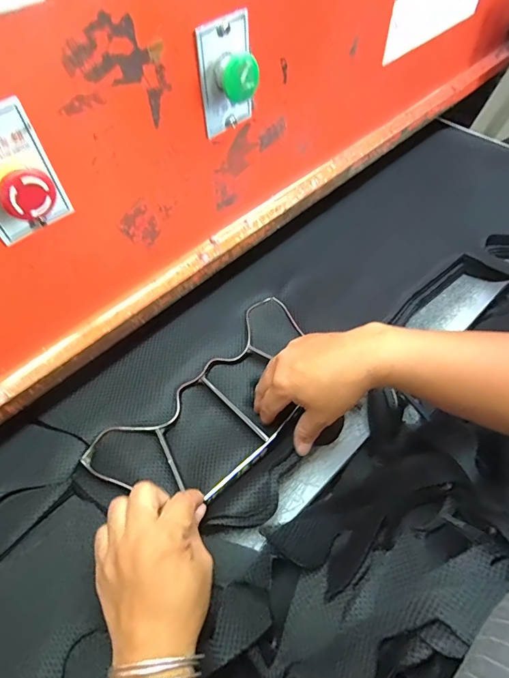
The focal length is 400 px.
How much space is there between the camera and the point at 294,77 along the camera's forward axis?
416 mm

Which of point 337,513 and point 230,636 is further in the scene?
point 337,513

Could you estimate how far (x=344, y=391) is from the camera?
338 mm

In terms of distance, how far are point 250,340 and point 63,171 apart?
0.255 metres

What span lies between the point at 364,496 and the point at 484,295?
335 millimetres

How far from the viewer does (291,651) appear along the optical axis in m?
0.340

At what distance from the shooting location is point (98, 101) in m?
0.297

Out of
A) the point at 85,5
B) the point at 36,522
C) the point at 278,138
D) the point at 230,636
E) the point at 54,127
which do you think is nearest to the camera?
the point at 85,5

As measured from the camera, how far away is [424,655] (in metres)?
0.278

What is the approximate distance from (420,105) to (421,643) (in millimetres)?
698

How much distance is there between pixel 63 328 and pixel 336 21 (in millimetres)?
424

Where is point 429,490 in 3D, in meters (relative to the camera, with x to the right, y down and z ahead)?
(0.175, 0.151, 0.395)

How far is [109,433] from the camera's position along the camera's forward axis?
1.347 feet

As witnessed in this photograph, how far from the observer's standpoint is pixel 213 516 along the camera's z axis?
36.9 cm

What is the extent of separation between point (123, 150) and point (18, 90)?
8.8cm

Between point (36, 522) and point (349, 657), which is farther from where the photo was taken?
point (36, 522)

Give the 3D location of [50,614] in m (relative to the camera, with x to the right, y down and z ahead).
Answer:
(-0.174, 0.234, 0.336)

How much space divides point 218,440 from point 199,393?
0.187 ft

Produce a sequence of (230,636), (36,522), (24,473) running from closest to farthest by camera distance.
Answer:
1. (230,636)
2. (36,522)
3. (24,473)

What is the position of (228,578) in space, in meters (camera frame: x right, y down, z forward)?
(-0.023, 0.213, 0.352)

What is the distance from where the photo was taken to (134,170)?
1.167 feet

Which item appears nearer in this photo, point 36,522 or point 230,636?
point 230,636

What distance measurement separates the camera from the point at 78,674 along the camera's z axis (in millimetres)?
311
